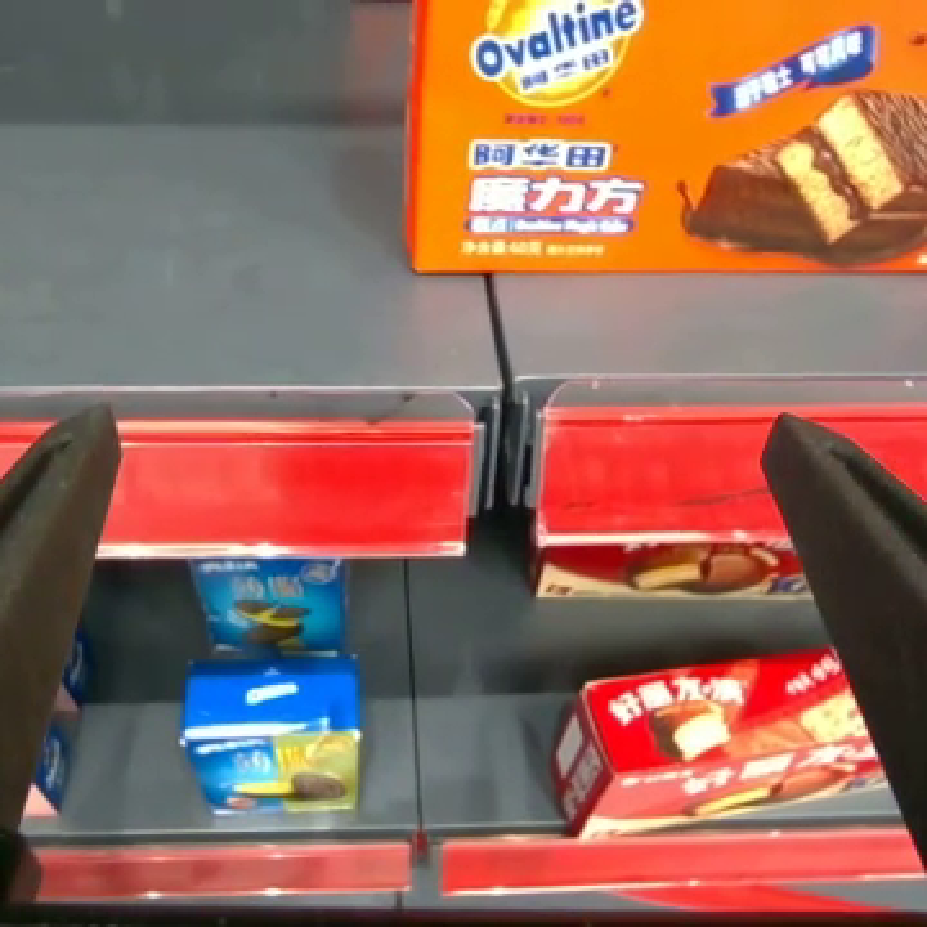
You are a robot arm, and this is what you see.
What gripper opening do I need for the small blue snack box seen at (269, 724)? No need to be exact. My estimate is 10 centimeters.
